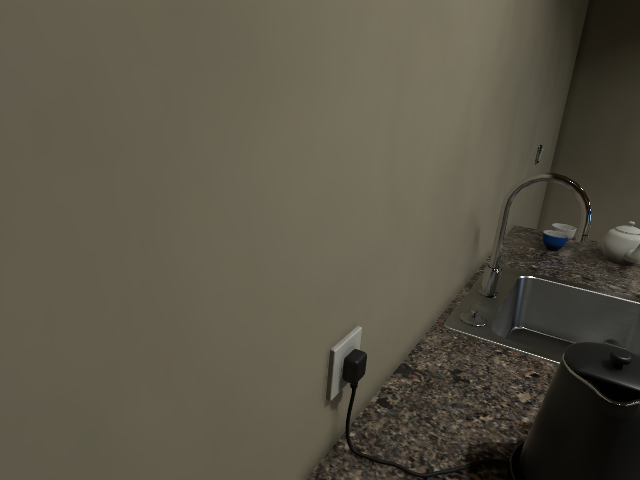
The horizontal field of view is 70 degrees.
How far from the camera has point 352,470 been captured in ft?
2.216

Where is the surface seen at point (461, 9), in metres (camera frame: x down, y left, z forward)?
(-0.391, -0.240, 0.781)

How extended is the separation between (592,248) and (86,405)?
1.909 m

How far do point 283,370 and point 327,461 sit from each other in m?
0.245

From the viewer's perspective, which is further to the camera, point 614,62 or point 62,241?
point 614,62

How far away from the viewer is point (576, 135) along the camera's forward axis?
9.381ft

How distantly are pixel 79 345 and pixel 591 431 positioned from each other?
573 mm

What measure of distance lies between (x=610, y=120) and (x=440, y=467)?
9.138 feet

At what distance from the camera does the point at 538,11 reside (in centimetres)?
138.9

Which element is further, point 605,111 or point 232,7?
point 605,111

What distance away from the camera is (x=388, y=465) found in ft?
2.261

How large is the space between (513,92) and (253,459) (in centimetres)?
123.8

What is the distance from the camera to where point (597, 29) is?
267.7 centimetres

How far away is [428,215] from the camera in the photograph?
2.906 ft

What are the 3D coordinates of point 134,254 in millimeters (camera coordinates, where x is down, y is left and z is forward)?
(10, 127, 315)

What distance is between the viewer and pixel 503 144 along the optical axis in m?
1.386

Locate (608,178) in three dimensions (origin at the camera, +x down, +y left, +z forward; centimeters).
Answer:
(-37.7, -176.9, 282.6)

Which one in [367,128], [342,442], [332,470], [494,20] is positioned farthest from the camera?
[494,20]

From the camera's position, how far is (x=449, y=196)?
0.987 m

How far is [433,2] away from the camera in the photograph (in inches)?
26.33

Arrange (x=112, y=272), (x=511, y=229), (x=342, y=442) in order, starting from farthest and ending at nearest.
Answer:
(x=511, y=229), (x=342, y=442), (x=112, y=272)

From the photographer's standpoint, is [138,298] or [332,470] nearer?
[138,298]

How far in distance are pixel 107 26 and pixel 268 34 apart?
5.89 inches
